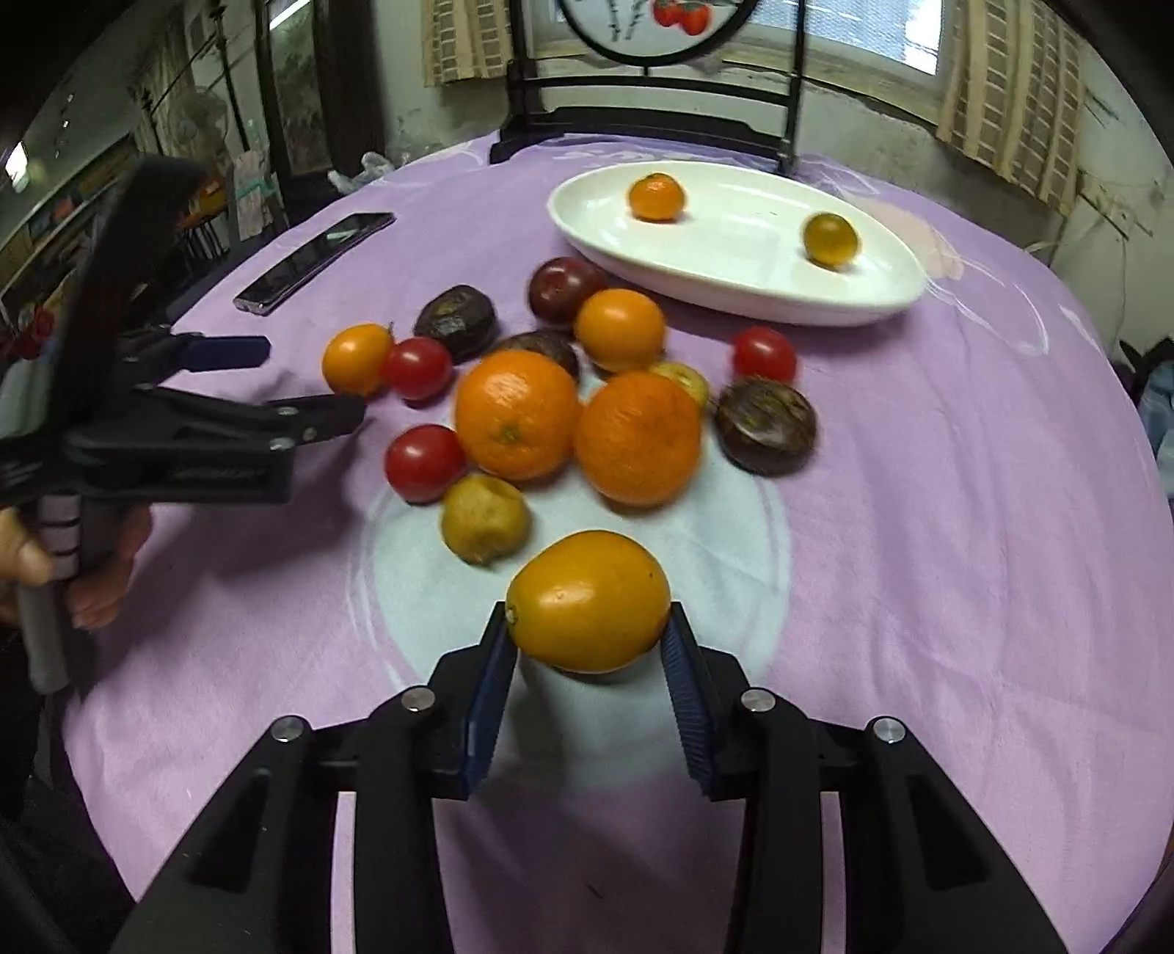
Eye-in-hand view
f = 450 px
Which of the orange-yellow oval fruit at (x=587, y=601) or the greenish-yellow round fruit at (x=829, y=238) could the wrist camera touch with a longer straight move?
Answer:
The greenish-yellow round fruit
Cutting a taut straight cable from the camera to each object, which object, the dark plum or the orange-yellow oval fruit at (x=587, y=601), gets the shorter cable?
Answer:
The orange-yellow oval fruit
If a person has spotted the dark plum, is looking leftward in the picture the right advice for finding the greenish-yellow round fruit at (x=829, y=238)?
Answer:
No
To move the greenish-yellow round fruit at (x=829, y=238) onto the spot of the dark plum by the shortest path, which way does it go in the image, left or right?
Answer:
Left
